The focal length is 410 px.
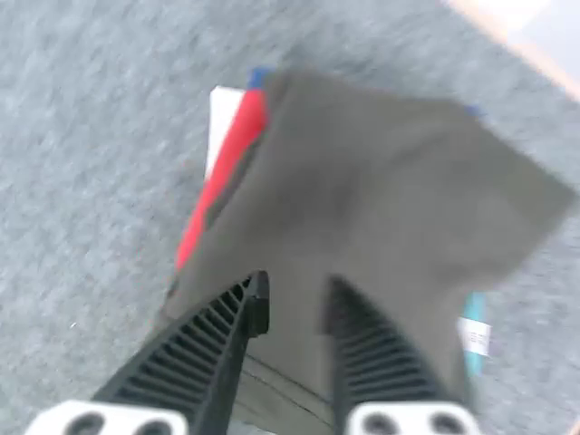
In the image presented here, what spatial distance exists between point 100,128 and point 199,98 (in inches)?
2.65

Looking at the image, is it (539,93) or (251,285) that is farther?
(539,93)

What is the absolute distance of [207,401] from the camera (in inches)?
3.16

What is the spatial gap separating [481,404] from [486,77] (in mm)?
219

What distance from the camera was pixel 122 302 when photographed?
0.26m

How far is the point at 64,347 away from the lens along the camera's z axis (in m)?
0.25

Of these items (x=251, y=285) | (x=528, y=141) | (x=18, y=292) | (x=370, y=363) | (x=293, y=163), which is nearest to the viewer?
(x=370, y=363)

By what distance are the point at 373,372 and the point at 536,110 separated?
0.883ft

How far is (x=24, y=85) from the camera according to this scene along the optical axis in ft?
0.89

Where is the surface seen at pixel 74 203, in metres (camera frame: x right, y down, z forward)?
(-0.143, -0.009, 0.261)

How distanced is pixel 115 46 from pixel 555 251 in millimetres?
326

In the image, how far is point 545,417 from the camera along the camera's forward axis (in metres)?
0.26

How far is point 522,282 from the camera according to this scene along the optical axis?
27.1 centimetres

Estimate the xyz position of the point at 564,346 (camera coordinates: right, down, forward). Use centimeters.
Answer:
(17.4, 8.4, 26.8)

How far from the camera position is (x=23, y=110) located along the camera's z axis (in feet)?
0.88

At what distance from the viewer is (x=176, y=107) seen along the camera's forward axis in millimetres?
272

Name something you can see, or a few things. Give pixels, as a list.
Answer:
- grey shirt (391, 162)

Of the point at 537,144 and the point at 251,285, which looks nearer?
the point at 251,285
